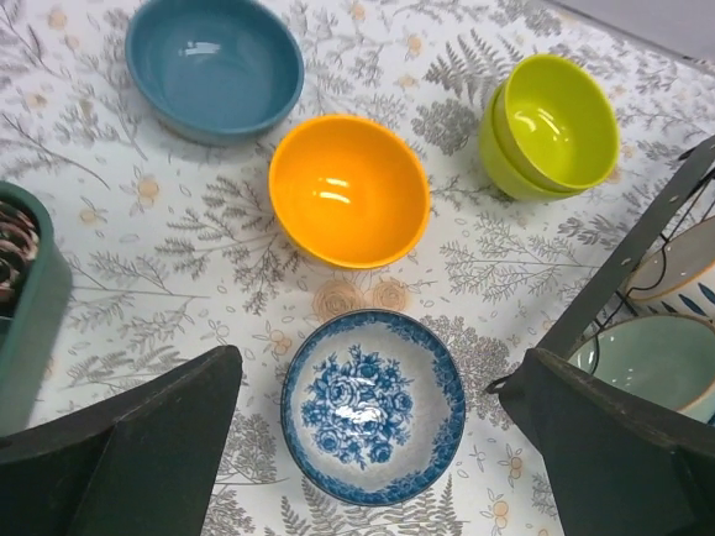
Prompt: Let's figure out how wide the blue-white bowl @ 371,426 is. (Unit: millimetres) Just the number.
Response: 118

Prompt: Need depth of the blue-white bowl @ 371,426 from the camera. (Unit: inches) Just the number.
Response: 13.3

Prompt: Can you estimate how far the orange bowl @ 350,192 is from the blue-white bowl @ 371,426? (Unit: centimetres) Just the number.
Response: 17.1

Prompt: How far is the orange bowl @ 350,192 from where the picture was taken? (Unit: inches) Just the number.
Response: 14.2

